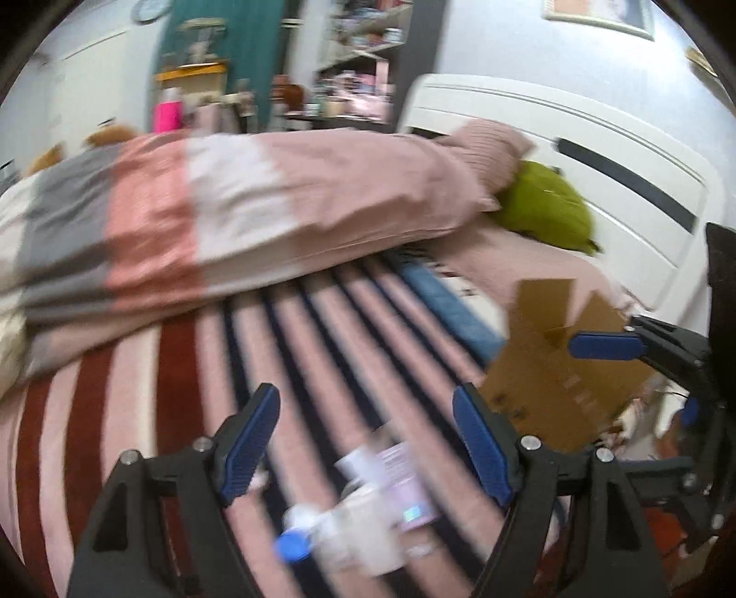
Input: Depth estimate for the pink pillow near 488,143, please. No need to be exact.
Output: 530 mm or so.
Input: Can you tell if the green plush near 543,212 is more than 1000 mm away from the camera?
Output: Nope
Input: Say the depth of the blue cap near 295,545. No need to be exact.
Output: About 172 mm.
Input: How far off is the white cup near 373,534 from whoever took this picture? No need to be exact.
Output: It's roughly 182 mm from the lens.
Input: Compute the depth of the striped bedspread near 184,377 in camera coordinates. No need to be exact.
Output: The striped bedspread near 184,377 sits about 298 mm away.
Input: Distance between the green plush near 543,212 and the striped bedspread near 184,377 please
No need to be exact.
Output: About 813 mm apart.
Input: So how far is the pink pillow near 488,143 from the lilac packet near 405,479? No need to be exact.
Output: Close to 673 mm.
Input: What depth does the camera see the lilac packet near 405,479 at? No need to be exact.
Output: It's about 222 mm away.
